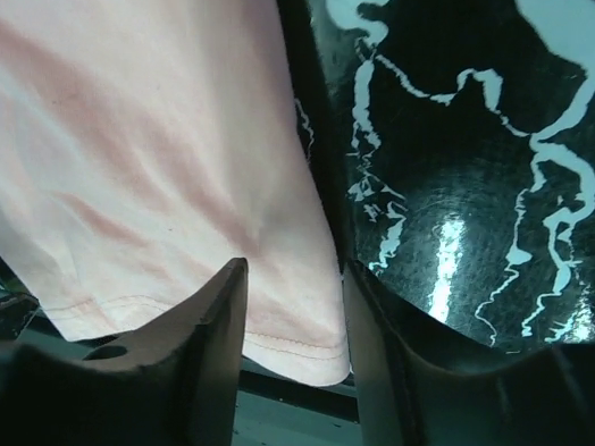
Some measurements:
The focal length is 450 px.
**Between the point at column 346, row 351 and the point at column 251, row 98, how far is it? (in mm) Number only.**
112

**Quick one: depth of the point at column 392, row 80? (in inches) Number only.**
4.5

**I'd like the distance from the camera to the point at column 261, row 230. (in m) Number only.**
0.152

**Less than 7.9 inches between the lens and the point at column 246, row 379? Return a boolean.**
false

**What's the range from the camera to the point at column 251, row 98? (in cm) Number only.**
12.1

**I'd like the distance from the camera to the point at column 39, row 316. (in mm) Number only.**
304

